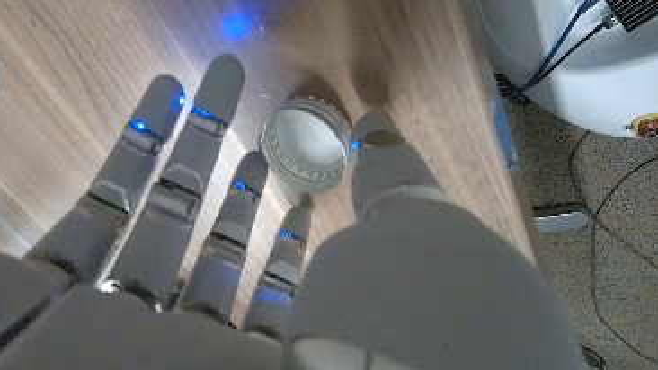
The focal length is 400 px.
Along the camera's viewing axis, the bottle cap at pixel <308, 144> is seventeen centimetres out.
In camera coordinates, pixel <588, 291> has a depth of one hundred thirty centimetres.
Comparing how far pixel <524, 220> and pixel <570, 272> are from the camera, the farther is pixel <570, 272>.
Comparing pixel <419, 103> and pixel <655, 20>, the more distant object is pixel <655, 20>.
